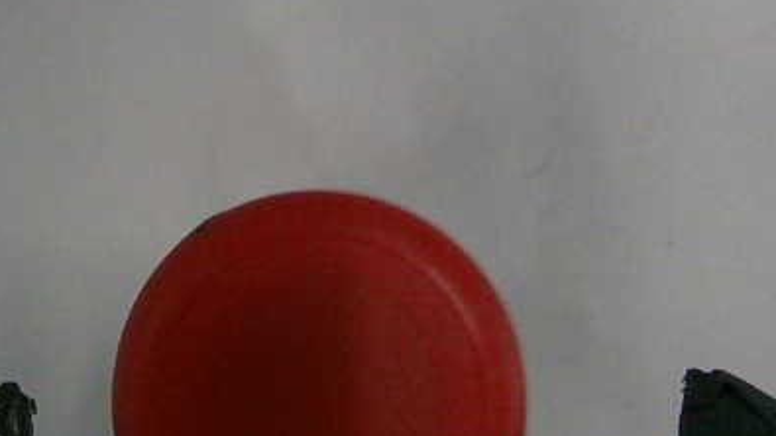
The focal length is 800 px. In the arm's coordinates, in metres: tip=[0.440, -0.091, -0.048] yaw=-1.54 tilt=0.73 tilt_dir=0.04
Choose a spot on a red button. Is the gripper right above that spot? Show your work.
Red button: pixel (321, 372)
Going straight down, the gripper lands at: (367, 400)
Offset right in the image ≈ -0.005 m
Offset up in the image ≈ 0.003 m
Image right, in the arm's axes = (cos(yaw), sin(yaw)) = (cos(-1.54), sin(-1.54)) = (0.031, -1.000)
Image up, in the arm's axes = (-sin(yaw), cos(yaw)) = (1.000, 0.031)
Move = offset right × image right + offset up × image up = -0.005 × (0.031, -1.000) + 0.003 × (1.000, 0.031) = (0.003, 0.005) m
Target = tip + move = (0.440, -0.091) + (0.003, 0.005) = (0.443, -0.086) m
Distance to move = √(0.003² + 0.005²) = 0.006 m
Lined up (within 0.02 m)? 0.006 < 0.02, so yes
